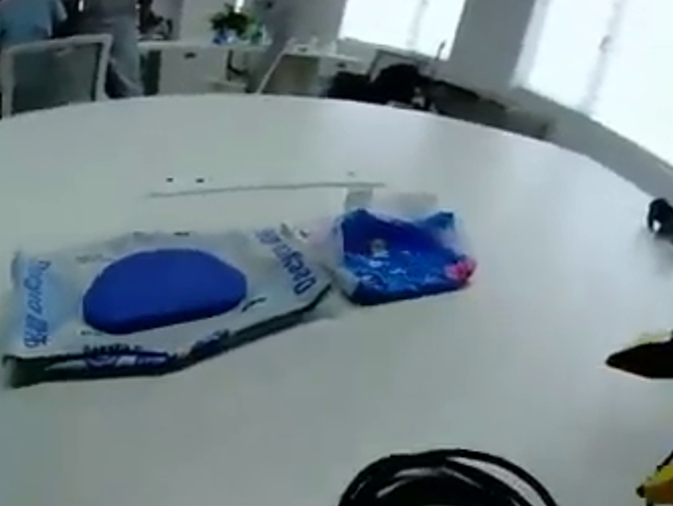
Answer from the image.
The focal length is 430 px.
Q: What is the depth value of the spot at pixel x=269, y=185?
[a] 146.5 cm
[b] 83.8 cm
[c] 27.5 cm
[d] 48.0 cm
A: d
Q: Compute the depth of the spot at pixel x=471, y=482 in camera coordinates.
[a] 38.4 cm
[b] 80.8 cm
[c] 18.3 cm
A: c
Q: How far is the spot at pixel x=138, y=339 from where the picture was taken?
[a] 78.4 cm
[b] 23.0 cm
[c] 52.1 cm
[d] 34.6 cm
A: b
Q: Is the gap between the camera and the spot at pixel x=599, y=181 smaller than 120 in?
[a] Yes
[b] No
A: a
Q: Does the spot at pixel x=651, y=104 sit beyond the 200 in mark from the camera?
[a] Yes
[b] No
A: b
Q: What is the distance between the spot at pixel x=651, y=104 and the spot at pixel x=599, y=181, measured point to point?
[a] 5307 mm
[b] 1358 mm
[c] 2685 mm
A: b
